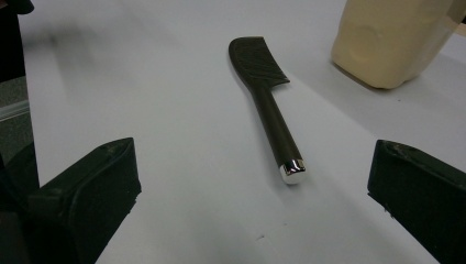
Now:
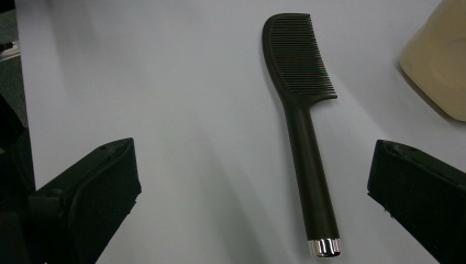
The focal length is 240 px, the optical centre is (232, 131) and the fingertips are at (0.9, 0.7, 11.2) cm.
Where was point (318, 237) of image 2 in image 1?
[285, 160]
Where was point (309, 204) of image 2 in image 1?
[276, 142]
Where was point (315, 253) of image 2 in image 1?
[286, 174]
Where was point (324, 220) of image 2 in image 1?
[289, 149]
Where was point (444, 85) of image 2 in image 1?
[361, 63]
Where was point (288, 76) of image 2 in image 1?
[251, 70]
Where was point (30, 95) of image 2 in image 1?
[34, 103]
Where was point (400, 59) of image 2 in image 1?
[331, 56]
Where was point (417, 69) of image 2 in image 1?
[342, 57]
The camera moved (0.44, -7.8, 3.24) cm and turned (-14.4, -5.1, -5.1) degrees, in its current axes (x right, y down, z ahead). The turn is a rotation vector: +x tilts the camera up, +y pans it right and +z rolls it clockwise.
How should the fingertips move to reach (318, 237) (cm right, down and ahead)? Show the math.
In image 1: (285, 160)
Lens distortion: small
Without the rotation = (285, 160) rotated by (14.4, 5.1, 5.1) degrees = (308, 105)
Disparity in y = 105 − 237 = -132 px
Pixels from centre = 105 − 131 = -26 px
Depth = (focal length × move down − pixels from centre × move ahead) ÷ disparity = (240 × (-7.8) − (-26) × 3.24) ÷ (-132) = (-1872 − (-84.24)) ÷ (-132) = -1787.76 ÷ (-132) = 13.5 cm
Right of the camera = (x − centre x) × depth ÷ focal length = (318 − 232) × 13.5 ÷ 240 = 4.8 cm
Down from the camera = (y − centre y) × depth ÷ focal length = (237 − 131) × 13.5 ÷ 240 = 6.0 cm
From the fingertips = (right, down, depth) − fingertips = (4.8, 6.0, 13.5) − (0.9, 0.7, 11.2) = (3.9, 5.3, 2.3) cm
Is that point where the fingertips would close? no
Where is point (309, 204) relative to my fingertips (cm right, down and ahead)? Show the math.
In image 1: (276, 142)
Lens distortion: small
Without the rotation = (276, 142) rotated by (14.4, 5.1, 5.1) degrees = (301, 86)
Disparity in y = 86 − 204 = -118 px
Pixels from centre = 86 − 131 = -45 px
Depth = (focal length × move down − pixels from centre × move ahead) ÷ disparity = (240 × (-7.8) − (-45) × 3.24) ÷ (-118) = (-1872 − (-145.8)) ÷ (-118) = -1726.2 ÷ (-118) = 14.6 cm
Right of the camera = (x − centre x) × depth ÷ focal length = (309 − 232) × 14.6 ÷ 240 = 4.7 cm
Down from the camera = (y − centre y) × depth ÷ focal length = (204 − 131) × 14.6 ÷ 240 = 4.4 cm
From the fingertips = (right, down, depth) − fingertips = (4.7, 4.4, 14.6) − (0.9, 0.7, 11.2) = (3.8, 3.7, 3.4) cm
Is that point where the fingertips would close? no
